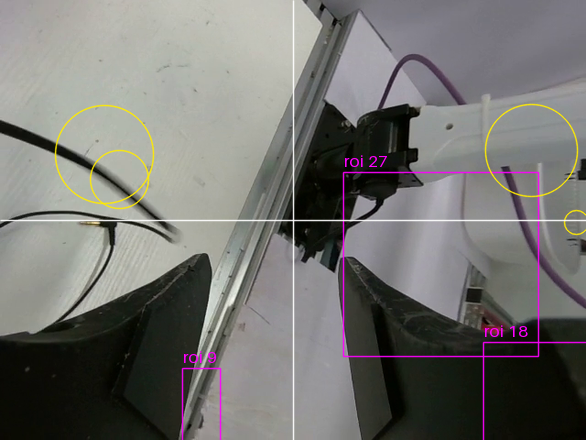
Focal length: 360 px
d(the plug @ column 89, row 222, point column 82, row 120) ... 3.4 in
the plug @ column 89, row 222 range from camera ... 11.7 in
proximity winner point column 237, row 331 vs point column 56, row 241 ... point column 56, row 241
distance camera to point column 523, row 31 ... 20.5 in
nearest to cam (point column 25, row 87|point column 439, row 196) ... point column 25, row 87
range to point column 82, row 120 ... 11.9 in
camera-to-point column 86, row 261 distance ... 11.6 in
